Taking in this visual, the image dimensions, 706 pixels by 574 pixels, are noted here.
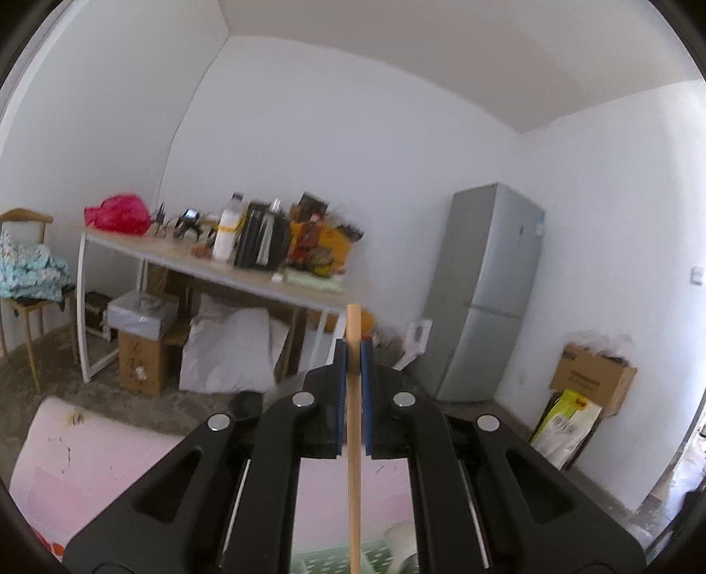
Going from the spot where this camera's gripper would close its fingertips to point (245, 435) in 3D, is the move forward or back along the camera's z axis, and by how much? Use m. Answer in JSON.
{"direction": "back", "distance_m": 0.064}

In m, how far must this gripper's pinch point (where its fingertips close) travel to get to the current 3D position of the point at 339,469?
0.431

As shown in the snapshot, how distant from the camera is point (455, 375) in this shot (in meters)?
1.758

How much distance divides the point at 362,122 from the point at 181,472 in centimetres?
242.9

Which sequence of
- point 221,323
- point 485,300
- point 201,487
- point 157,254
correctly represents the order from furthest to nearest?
point 485,300 → point 221,323 → point 157,254 → point 201,487

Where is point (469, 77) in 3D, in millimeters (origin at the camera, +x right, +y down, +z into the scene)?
(1066, -1886, 1818)

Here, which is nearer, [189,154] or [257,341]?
[257,341]

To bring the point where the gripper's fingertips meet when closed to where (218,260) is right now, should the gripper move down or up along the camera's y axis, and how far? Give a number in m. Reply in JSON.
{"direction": "up", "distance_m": 0.104}

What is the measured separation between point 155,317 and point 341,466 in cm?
98.5

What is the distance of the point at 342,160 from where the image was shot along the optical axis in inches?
80.01

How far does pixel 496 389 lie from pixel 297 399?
2336 mm

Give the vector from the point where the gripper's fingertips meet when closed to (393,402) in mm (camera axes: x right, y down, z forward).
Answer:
(12, 2, -55)

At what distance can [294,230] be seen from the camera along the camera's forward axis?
53.14 inches

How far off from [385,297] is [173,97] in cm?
251.2

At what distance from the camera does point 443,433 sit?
0.061 m

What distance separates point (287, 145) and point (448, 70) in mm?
1652

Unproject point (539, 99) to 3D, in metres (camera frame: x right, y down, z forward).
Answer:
(1.704, -1.673, 1.632)

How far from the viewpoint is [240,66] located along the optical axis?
1773 mm

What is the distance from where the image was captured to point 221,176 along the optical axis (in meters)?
1.885

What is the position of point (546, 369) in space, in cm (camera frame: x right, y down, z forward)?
(141.8, 65.5, 155.3)

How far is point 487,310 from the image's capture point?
1.731 m

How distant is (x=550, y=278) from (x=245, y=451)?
2.282m

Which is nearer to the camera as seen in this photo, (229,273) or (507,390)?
(229,273)

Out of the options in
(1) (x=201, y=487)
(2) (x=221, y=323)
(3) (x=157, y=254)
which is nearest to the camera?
(1) (x=201, y=487)

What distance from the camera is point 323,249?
1196 millimetres

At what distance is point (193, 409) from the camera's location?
99.7cm
